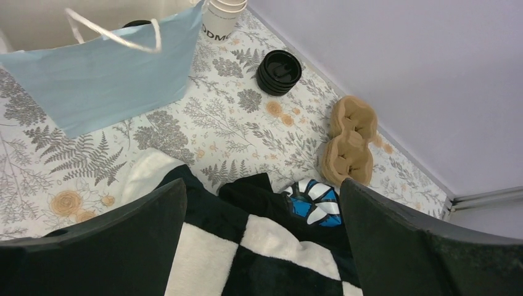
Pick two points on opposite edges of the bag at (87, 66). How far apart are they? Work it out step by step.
Actual span ≈ 22.7 cm
Opposite edges: (24, 89), (201, 26)
Apparent span = √((201 - 24)² + (89 - 26)²) = 188 px
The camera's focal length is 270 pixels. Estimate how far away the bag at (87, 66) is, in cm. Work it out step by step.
Depth = focal length · actual span / apparent span = 270 · 22.7 / 188 = 32.6 cm
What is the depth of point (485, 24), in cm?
46.0
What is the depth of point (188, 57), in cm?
42.6
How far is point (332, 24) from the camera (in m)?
0.62
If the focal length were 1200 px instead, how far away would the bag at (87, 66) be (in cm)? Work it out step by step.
Depth = focal length · actual span / apparent span = 1200 · 22.7 / 188 = 144.9 cm
